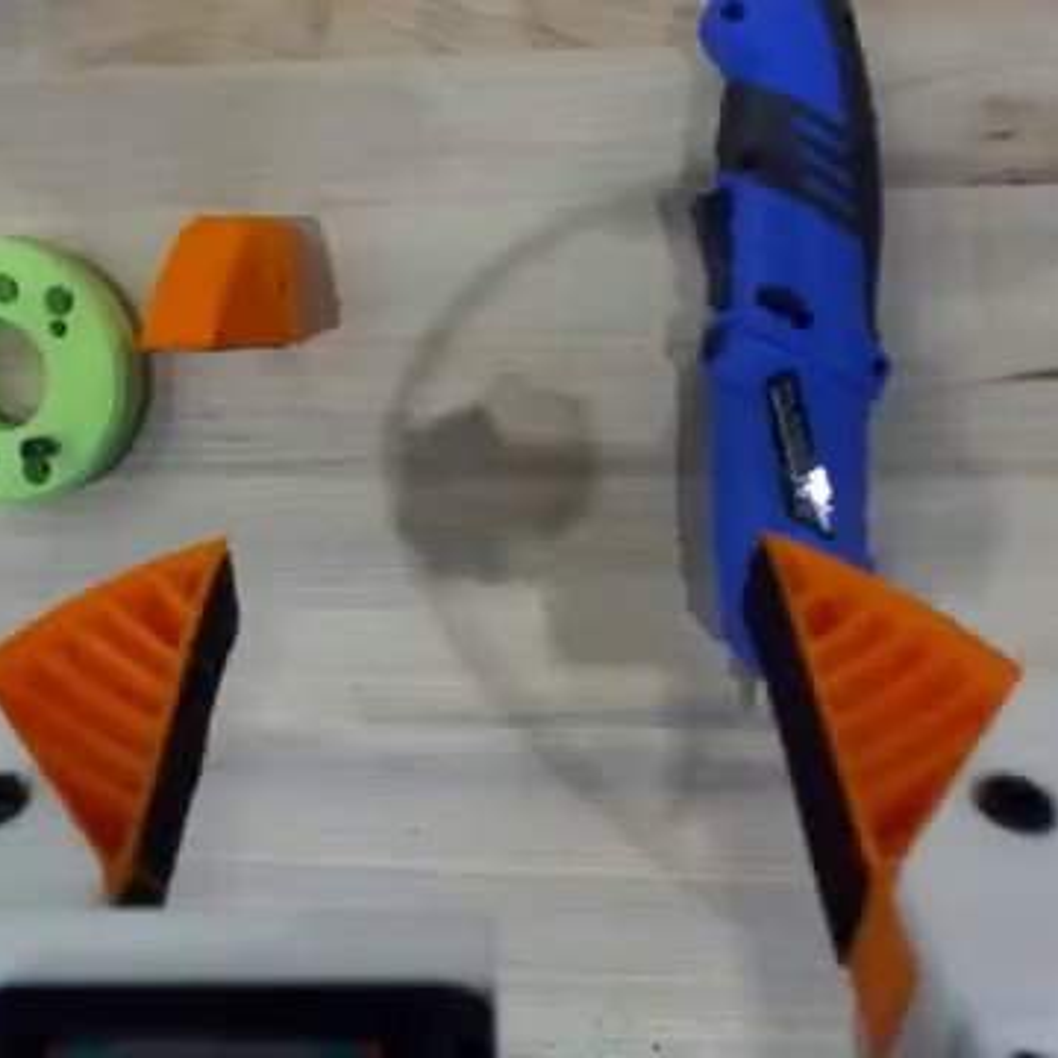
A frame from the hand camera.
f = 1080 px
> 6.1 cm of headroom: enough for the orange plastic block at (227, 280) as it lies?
No
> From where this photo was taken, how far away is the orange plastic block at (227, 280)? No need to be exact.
29 cm
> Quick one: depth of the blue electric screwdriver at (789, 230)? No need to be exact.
31 cm
